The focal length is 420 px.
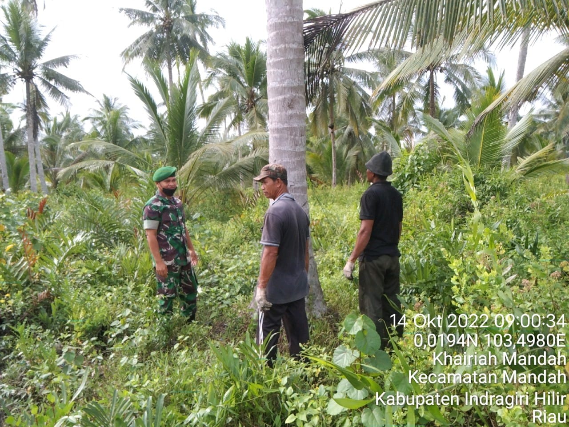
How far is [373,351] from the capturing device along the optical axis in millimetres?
2105

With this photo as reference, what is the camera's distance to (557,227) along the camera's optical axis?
521 centimetres

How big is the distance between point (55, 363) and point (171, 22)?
26028 millimetres

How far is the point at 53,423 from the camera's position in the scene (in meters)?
2.17

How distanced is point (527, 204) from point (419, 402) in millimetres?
5273

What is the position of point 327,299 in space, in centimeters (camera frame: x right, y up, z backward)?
(44, -87, -425)

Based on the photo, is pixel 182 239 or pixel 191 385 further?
pixel 182 239

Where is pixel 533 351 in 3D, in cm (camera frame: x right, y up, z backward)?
(111, -61, -187)

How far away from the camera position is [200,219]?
7.71 metres

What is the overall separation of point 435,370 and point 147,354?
2361mm

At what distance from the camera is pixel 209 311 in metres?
4.28

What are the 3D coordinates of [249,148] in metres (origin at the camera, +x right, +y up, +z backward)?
(-1.36, 2.52, -16.30)

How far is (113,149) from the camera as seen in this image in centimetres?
1077

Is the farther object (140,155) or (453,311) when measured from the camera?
(140,155)

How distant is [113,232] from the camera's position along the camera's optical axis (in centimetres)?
635

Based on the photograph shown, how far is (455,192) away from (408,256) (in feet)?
9.18

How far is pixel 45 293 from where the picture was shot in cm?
423

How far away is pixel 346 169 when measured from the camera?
891 inches

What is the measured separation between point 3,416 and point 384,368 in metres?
2.69

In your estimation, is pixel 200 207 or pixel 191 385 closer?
pixel 191 385

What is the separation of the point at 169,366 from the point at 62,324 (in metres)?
1.66

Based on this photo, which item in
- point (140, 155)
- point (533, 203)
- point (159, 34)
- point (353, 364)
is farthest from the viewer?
point (159, 34)

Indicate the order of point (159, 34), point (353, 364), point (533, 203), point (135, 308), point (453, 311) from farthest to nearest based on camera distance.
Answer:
1. point (159, 34)
2. point (533, 203)
3. point (135, 308)
4. point (453, 311)
5. point (353, 364)
